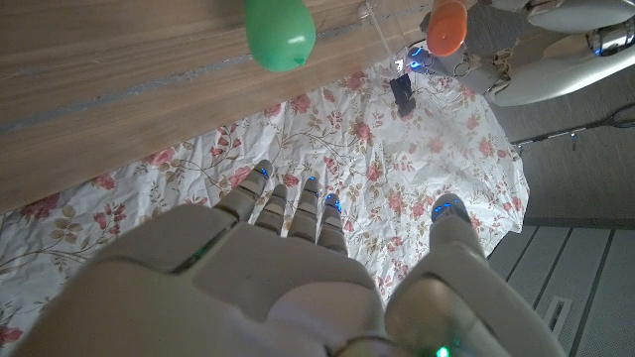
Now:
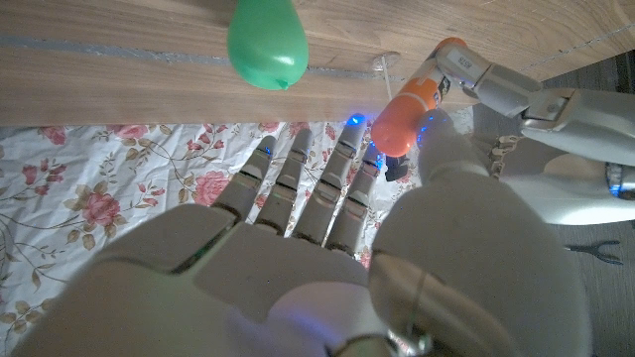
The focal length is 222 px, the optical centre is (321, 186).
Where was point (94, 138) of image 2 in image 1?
[136, 173]
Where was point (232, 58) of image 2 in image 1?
[256, 53]
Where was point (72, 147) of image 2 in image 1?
[122, 187]
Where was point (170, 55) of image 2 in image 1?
[190, 72]
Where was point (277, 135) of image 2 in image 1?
[282, 116]
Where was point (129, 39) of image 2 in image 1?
[159, 70]
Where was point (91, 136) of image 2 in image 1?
[133, 172]
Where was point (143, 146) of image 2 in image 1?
[175, 166]
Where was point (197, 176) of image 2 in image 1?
[229, 176]
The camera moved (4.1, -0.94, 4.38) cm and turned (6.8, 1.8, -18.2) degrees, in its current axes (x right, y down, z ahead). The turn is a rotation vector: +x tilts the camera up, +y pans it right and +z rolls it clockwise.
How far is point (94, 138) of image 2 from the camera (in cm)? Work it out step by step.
Match in image 1: (136, 173)
Lens distortion: small
With the camera's turn undone = (136, 173) rotated by (-6.8, -1.8, 18.2) degrees = (136, 140)
Parallax in x = 136 − 94 = 42 px
Pixels from centre = 136 − 321 = -185 px
Depth = (focal length × move right − pixels from centre × move ahead) / parallax = (222 × 4.1 − (-185) × 4.38) / 42 = (910.2 − (-810.3)) / 42 = 1720.5 / 42 = 41.0 cm
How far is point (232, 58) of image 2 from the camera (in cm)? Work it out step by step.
Match in image 1: (256, 53)
Lens distortion: small, but non-square pixels can throw off triangulation
Depth by eye ≈ 18.7 cm
